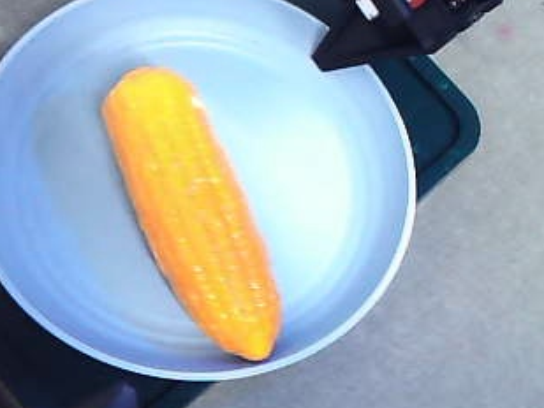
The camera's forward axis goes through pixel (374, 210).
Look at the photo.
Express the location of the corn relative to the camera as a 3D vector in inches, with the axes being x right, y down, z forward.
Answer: (-3.3, -0.3, 14.0)
